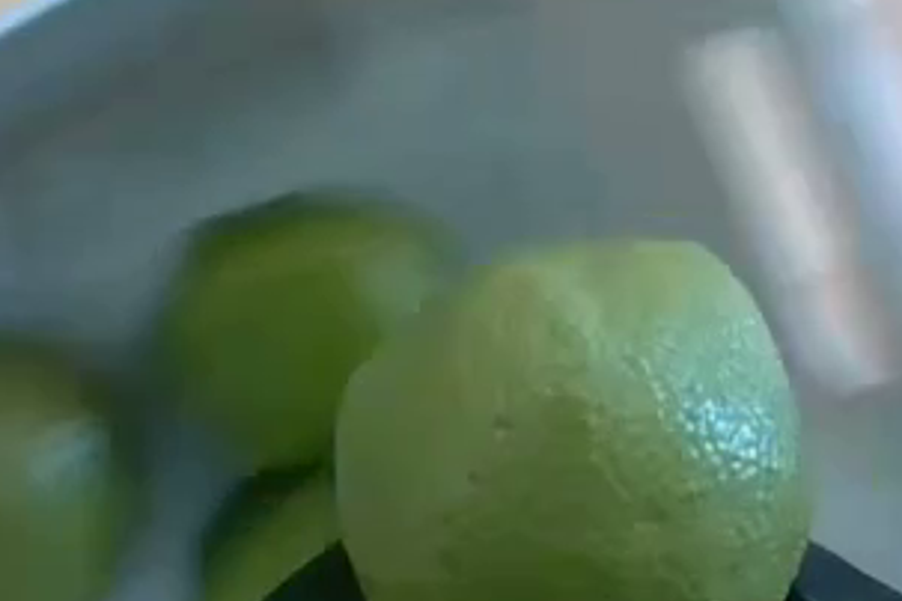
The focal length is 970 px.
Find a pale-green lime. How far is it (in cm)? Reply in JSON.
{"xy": [573, 486], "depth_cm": 7.3}
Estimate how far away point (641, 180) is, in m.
0.205
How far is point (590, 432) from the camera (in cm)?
7.3
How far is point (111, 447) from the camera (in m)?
0.181
